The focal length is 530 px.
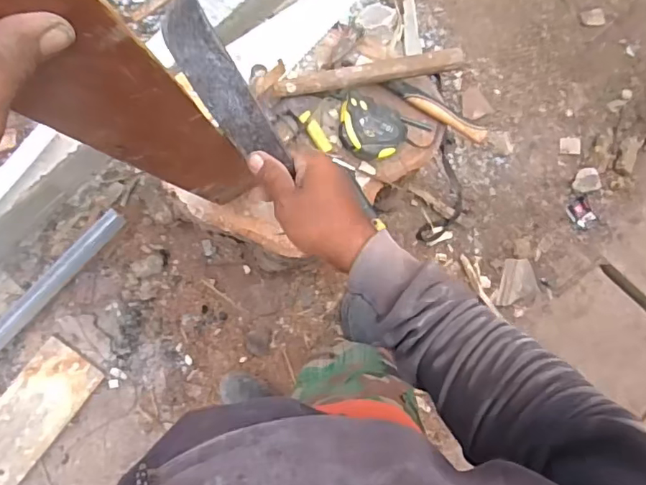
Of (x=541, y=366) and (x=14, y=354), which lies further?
(x=14, y=354)

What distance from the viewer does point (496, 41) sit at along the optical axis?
1539 mm

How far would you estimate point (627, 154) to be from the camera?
1.542m

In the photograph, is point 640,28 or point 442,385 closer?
point 442,385

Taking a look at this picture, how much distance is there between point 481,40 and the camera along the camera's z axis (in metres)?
1.502

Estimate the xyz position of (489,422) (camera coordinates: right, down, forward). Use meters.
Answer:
(0.127, 0.137, 0.401)

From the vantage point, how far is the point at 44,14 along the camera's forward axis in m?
0.244

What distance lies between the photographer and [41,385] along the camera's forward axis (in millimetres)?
1242

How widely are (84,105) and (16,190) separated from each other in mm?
875

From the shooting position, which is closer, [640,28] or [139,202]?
[139,202]

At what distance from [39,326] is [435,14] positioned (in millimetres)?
1342

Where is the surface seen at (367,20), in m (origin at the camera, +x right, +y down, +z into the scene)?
(0.121, -0.604, 1.441)

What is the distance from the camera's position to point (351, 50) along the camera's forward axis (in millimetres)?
842

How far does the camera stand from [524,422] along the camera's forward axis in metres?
0.387

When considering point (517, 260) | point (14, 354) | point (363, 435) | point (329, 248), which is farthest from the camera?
point (517, 260)

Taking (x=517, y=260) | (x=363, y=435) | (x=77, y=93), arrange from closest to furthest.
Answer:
(x=77, y=93) → (x=363, y=435) → (x=517, y=260)

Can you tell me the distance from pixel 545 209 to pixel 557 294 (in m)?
0.251

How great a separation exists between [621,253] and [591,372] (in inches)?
14.55

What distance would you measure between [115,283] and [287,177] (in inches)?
39.42

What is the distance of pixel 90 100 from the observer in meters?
0.336

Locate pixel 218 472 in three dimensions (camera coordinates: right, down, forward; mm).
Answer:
(-67, 148, 337)

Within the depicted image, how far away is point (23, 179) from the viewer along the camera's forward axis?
1.070 metres

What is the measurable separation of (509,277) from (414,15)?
77.9 cm
